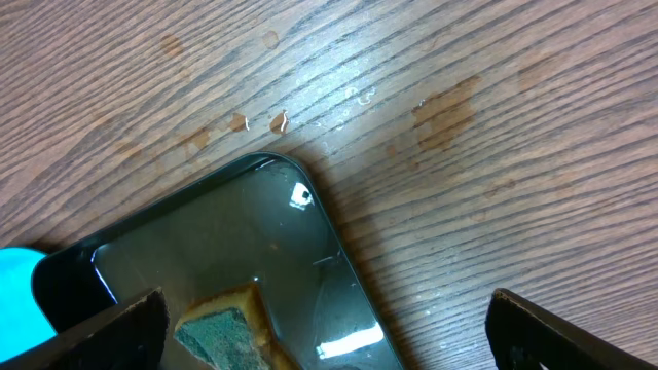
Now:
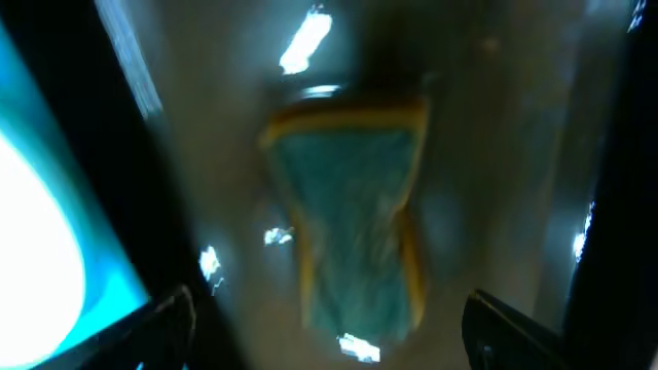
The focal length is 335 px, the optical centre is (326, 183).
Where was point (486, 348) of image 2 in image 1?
on the gripper
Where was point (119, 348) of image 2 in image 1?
on the gripper
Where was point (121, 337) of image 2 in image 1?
on the gripper
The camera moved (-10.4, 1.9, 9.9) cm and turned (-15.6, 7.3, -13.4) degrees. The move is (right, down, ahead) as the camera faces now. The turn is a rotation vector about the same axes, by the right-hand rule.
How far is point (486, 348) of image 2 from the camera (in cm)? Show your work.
In image 1: it moves with the camera, so can't triangulate
Estimated depth ≈ 8.1 cm
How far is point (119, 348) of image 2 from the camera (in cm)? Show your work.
In image 1: it moves with the camera, so can't triangulate
Estimated depth ≈ 6.3 cm
